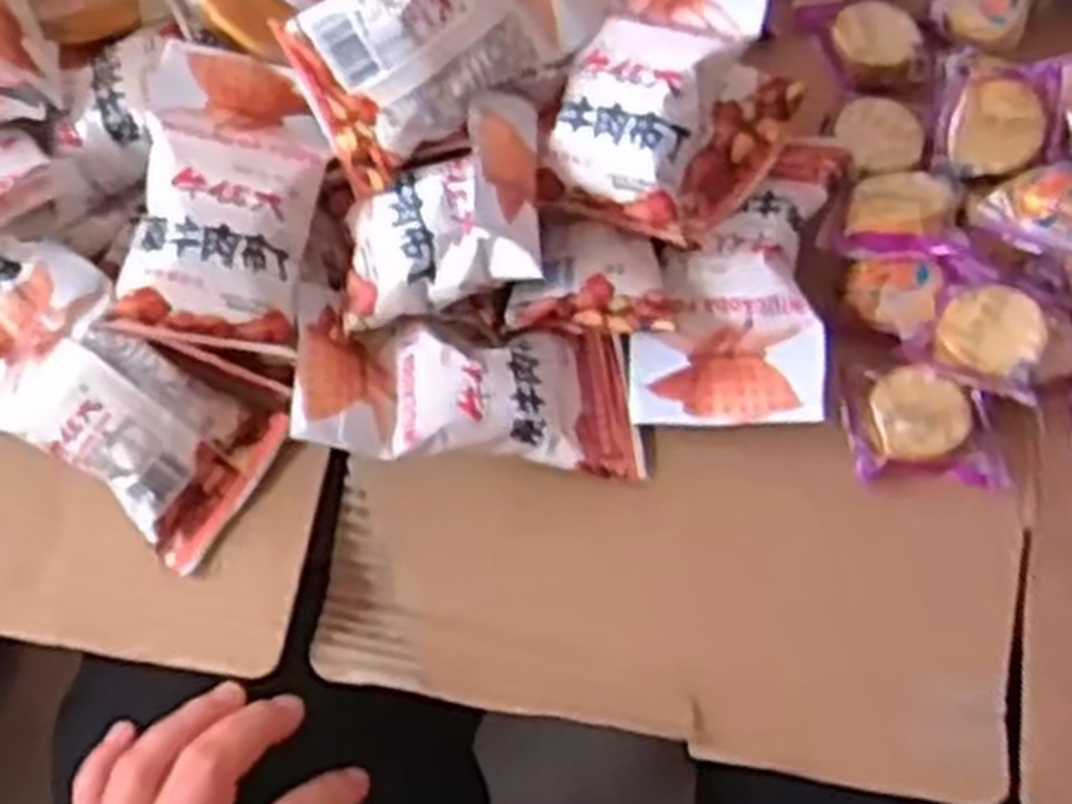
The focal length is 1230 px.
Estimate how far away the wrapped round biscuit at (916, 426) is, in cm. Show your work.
Endpoints: (846, 430), (996, 430)
Actual size ≈ 6.1 cm
Apparent size = 996 − 846 = 150 px
Distance from the camera = focal length × actual size / apparent size = 1230 × 6.1 / 150 = 50.0 cm
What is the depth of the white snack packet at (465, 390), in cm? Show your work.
Endpoints: (292, 395), (639, 430)
Actual size ≈ 14.2 cm
Apparent size = √((639 − 292)² + (430 − 395)²) = 349 px
Distance from the camera = focal length × actual size / apparent size = 1230 × 14.2 / 349 = 50.0 cm
